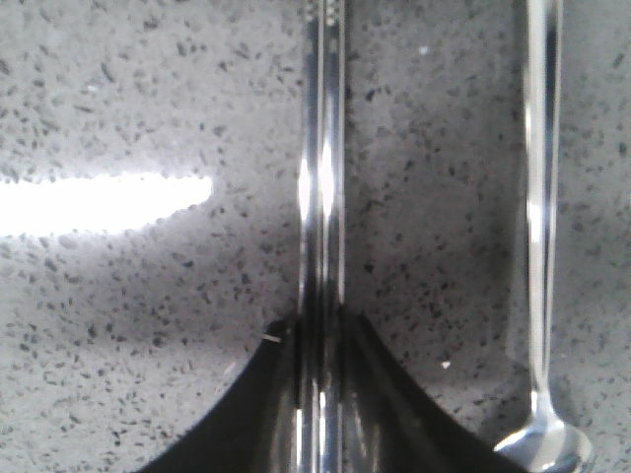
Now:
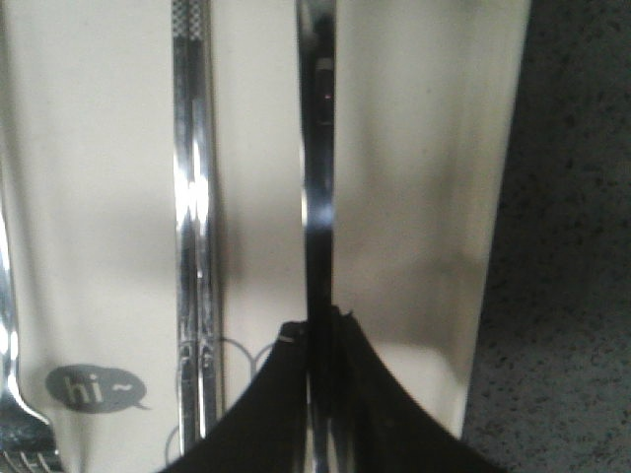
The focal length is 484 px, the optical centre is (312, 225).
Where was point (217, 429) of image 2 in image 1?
on the gripper
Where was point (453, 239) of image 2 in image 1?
out of view
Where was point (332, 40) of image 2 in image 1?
moved
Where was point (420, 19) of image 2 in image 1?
out of view
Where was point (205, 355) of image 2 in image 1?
out of view
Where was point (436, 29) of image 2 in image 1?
out of view
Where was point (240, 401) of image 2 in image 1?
on the gripper
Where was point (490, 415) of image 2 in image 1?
out of view
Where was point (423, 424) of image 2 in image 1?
on the gripper
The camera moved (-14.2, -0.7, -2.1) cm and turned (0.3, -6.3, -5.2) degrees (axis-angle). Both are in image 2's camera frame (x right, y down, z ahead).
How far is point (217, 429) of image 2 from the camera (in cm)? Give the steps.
In image 1: it moves with the camera, so can't triangulate
Estimated depth ≈ 7.2 cm
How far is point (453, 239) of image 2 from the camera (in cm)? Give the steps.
In image 1: out of view, so can't triangulate
Estimated depth ≈ 13.8 cm
